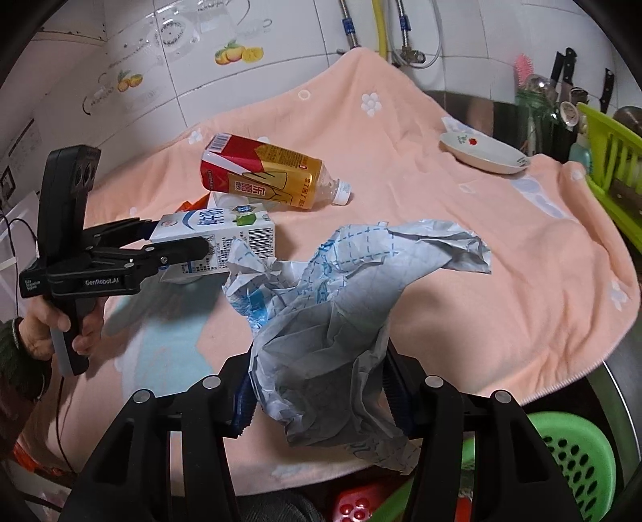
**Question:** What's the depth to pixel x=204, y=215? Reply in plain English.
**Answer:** Pixel x=204, y=215 has a depth from the camera of 203 millimeters.

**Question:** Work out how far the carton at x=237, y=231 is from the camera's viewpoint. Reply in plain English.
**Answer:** From the viewpoint of this photo, the carton at x=237, y=231 is 186 millimeters away.

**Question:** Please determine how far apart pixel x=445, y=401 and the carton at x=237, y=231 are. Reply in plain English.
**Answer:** distance from pixel x=445, y=401 to the carton at x=237, y=231 is roughly 178 millimeters

